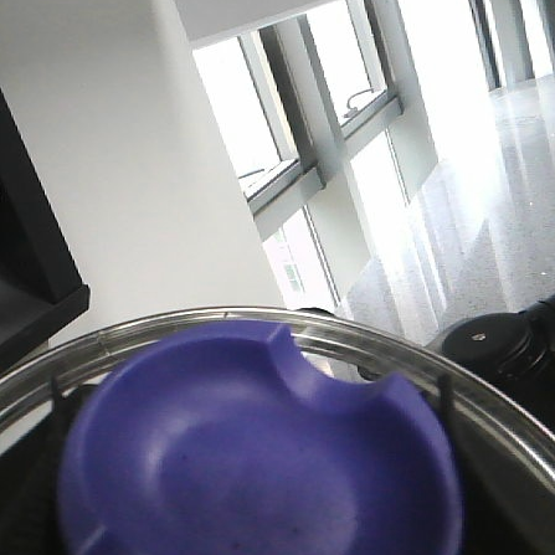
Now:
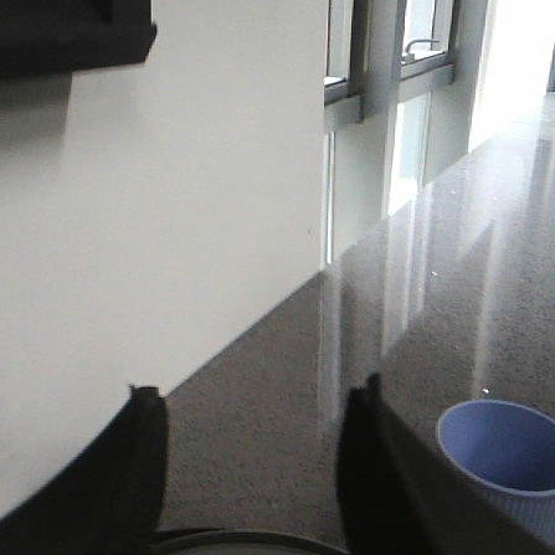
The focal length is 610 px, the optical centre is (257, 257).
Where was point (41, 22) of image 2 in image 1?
[11, 329]
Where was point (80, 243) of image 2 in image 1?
hidden
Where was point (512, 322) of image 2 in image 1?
hidden
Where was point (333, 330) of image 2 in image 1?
hidden
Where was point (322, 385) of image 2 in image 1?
hidden
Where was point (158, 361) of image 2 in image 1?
hidden
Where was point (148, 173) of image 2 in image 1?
hidden
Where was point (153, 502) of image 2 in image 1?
on the gripper
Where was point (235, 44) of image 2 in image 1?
[162, 235]
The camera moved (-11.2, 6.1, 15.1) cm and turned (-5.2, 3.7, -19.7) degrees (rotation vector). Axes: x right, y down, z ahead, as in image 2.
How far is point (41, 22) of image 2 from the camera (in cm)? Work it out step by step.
In image 1: (11, 329)
Lens distortion: small
Corrected for the turn = (11, 329) rotated by (5.2, -3.7, 19.7) degrees = (-36, 179)
Disparity in y = 179 − 22 = 157 px
Pixels from centre = 179 − 257 = -78 px
Depth = (focal length × move down − pixels from centre × move ahead) ÷ disparity = (610 × 6.1 − (-78) × 15.1) ÷ 157 = (3721 − (-1177.8)) ÷ 157 = 4898.8 ÷ 157 = 31.2 cm
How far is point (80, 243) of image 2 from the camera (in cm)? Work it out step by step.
In image 1: hidden, so can't triangulate
Estimated depth ≈ 44.1 cm
